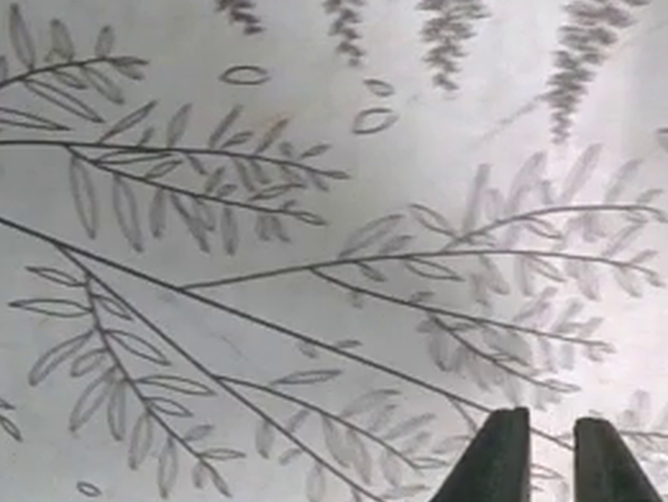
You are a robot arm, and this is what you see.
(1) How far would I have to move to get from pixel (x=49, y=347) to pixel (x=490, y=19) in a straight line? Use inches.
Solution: 2.7in.
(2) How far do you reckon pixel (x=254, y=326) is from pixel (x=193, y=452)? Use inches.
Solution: 0.8in.
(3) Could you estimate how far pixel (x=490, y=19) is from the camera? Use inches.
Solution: 5.5in.
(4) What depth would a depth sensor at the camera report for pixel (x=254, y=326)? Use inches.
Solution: 5.9in.
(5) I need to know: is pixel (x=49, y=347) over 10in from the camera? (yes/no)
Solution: No.
